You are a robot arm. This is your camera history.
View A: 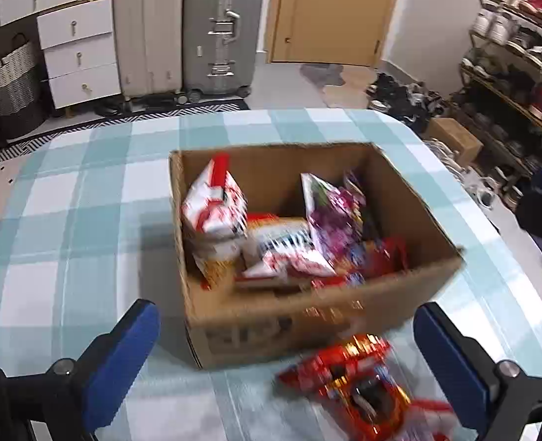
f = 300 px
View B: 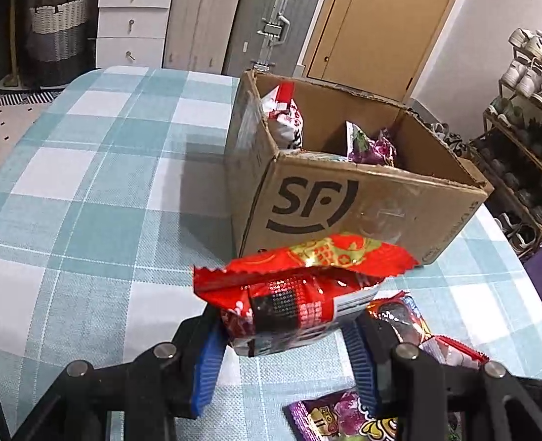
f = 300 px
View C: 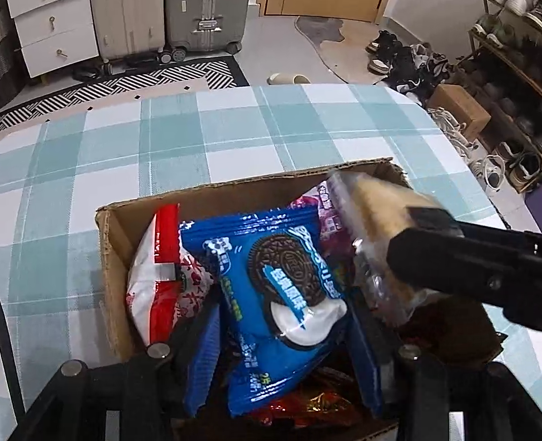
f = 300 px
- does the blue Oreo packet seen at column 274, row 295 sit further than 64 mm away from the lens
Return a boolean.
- True
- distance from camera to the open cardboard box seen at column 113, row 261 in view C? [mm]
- Approximately 159 mm.
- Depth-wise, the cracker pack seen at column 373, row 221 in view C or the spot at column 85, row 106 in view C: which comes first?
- The cracker pack seen at column 373, row 221 in view C.
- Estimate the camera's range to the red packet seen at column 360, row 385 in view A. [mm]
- Approximately 217 mm.
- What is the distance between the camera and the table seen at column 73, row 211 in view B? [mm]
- Approximately 212 mm.
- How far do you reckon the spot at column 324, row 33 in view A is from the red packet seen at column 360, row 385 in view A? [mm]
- Approximately 2101 mm.
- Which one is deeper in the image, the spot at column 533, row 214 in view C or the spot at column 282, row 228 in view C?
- The spot at column 533, row 214 in view C.
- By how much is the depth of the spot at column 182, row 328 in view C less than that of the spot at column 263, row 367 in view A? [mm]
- 151 mm.
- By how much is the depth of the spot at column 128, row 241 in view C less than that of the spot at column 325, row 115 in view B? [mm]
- 114 mm.
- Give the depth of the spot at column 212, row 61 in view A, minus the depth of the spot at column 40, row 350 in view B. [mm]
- 1113 mm.
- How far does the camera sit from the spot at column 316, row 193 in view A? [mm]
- Approximately 308 mm.
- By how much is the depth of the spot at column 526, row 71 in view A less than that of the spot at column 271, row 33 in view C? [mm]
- 566 mm.
